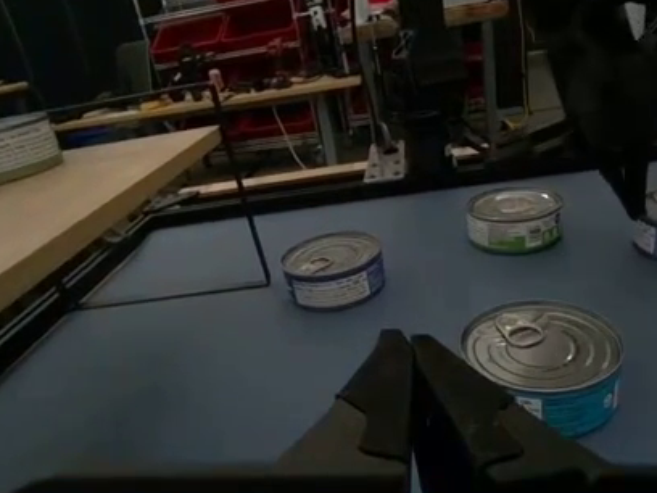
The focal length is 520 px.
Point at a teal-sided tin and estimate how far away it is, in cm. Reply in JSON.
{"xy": [541, 355], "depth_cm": 27.6}
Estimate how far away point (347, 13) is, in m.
2.46
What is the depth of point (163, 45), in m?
3.49
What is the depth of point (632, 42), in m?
0.33
